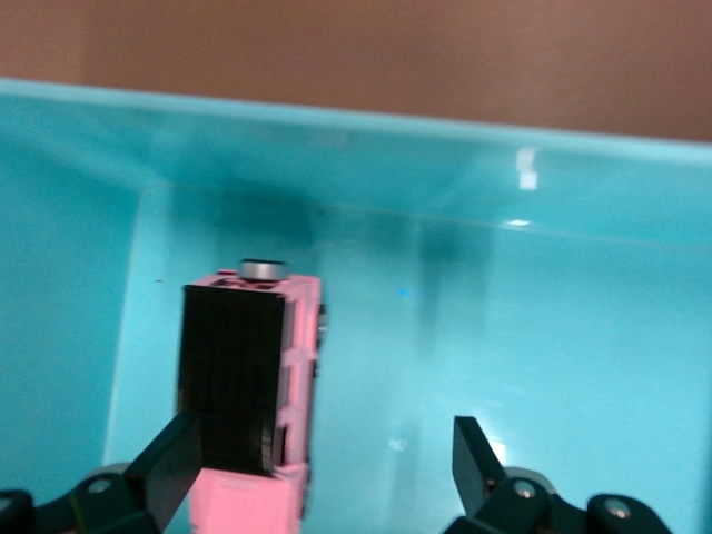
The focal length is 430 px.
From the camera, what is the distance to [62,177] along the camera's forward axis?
7.04 inches

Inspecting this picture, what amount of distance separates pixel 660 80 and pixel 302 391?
0.682ft

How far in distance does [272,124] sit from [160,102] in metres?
0.038

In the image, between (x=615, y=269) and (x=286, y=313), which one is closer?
(x=286, y=313)

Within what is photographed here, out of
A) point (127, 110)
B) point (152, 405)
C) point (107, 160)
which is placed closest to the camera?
point (127, 110)

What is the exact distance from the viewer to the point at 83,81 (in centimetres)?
22.3

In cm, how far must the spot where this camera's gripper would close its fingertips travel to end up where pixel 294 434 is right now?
2.6

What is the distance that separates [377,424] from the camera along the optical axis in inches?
8.04

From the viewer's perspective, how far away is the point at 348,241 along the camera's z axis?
207mm

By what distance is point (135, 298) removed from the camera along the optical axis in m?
0.221

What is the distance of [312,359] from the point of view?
0.196 meters

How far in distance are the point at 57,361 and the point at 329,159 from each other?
0.148 meters

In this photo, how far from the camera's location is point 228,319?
0.166 metres

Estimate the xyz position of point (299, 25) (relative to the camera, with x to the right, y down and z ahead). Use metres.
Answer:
(-0.029, -0.119, 0.209)

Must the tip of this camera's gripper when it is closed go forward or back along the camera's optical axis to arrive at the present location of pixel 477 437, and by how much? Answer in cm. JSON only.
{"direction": "back", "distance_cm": 3.4}

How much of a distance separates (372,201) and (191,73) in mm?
114

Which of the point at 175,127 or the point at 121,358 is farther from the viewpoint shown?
the point at 121,358

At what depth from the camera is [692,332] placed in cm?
18.8

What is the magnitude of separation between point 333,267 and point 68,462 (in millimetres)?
153

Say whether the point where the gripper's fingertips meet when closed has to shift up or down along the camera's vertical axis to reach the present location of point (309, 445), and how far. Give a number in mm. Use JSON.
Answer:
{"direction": "down", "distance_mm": 26}

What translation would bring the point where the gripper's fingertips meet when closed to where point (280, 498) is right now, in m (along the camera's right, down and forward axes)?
(-0.021, 0.033, 0.009)

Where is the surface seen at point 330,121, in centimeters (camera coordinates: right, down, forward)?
(-0.9, -4.8, 14.0)

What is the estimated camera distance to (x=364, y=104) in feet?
0.669

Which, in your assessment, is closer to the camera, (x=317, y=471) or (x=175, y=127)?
(x=175, y=127)

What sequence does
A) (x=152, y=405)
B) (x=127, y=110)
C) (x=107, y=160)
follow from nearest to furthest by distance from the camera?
(x=127, y=110)
(x=107, y=160)
(x=152, y=405)

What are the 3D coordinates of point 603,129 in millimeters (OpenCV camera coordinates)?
(109, -62, 190)

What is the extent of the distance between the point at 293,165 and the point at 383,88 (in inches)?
2.51
